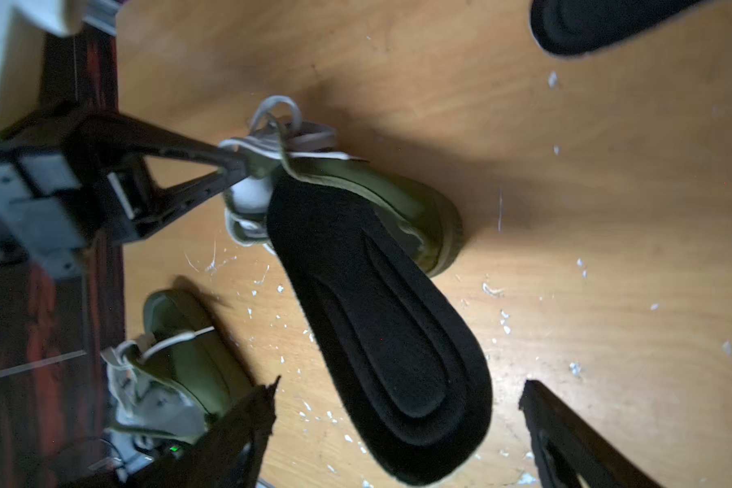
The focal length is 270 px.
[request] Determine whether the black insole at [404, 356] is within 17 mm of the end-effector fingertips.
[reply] No
